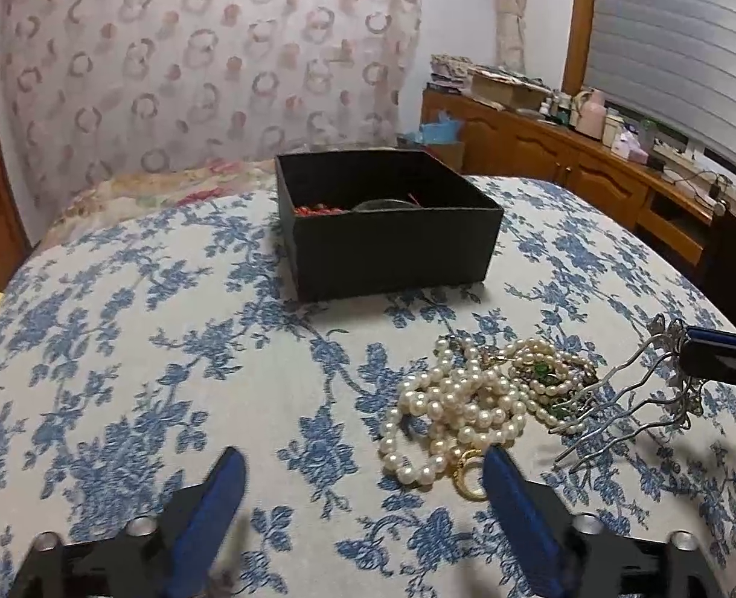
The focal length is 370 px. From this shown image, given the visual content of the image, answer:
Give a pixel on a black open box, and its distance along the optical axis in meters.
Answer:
(390, 244), 0.210 meters

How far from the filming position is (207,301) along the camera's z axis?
0.716ft

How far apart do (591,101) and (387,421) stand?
1.83 meters

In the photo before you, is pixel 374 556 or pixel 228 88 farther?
pixel 228 88

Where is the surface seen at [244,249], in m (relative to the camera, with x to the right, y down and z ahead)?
(-0.093, -0.039, 0.269)

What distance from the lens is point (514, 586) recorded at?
0.324 feet

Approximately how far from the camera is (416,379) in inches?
6.64

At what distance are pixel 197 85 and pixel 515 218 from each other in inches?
75.25

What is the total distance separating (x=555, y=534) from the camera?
62 millimetres

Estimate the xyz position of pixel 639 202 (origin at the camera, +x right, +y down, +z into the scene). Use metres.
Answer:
(0.976, -0.394, 1.060)

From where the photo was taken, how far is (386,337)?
201 millimetres

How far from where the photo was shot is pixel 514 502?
8.0cm

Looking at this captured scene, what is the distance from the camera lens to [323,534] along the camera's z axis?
115 mm

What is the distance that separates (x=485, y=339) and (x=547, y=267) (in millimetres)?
120

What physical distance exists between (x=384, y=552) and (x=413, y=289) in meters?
0.16

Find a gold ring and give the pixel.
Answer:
(472,480)

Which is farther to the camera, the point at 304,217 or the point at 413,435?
the point at 304,217

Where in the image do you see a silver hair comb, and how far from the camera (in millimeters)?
(626,401), 173 millimeters

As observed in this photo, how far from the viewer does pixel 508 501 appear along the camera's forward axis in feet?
0.28

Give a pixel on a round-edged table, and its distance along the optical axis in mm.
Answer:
(125, 365), 171 mm

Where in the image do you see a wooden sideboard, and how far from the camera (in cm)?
[608, 166], 115.0 cm

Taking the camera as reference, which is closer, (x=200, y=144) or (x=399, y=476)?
(x=399, y=476)
